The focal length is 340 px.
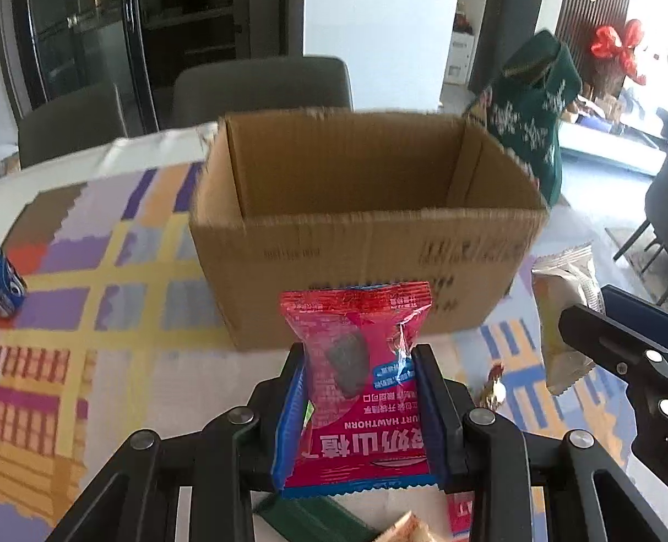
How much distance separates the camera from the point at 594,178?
1.955 m

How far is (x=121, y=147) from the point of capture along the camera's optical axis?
0.559 meters

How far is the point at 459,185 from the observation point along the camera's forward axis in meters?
0.326

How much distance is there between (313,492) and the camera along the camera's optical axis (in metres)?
0.088

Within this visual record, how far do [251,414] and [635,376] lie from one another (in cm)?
12.5

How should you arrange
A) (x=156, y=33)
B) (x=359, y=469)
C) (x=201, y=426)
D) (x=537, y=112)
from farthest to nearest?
(x=156, y=33) → (x=537, y=112) → (x=201, y=426) → (x=359, y=469)

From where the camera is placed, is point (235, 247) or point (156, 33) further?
point (156, 33)

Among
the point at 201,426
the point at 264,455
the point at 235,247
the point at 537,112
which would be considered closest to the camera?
the point at 264,455

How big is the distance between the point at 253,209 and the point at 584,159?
2.911 meters

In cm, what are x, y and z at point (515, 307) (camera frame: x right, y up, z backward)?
(19.3, -4.0, -32.4)

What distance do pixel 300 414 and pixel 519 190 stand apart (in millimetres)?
229

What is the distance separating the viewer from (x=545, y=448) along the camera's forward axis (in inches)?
2.48

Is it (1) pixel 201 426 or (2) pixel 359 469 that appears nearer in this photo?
(2) pixel 359 469

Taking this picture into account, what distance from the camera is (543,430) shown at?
234 mm

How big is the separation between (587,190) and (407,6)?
1.778m

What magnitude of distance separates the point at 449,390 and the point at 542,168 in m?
0.376

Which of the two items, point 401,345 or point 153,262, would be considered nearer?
point 401,345

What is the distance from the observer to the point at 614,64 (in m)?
1.488

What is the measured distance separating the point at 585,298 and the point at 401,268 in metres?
0.118

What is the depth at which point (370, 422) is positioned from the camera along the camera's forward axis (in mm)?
96

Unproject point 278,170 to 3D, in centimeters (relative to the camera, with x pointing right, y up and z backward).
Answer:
(-5.4, 9.5, -31.1)

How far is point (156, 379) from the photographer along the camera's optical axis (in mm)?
265

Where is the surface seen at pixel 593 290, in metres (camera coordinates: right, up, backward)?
(0.116, -0.009, -0.120)
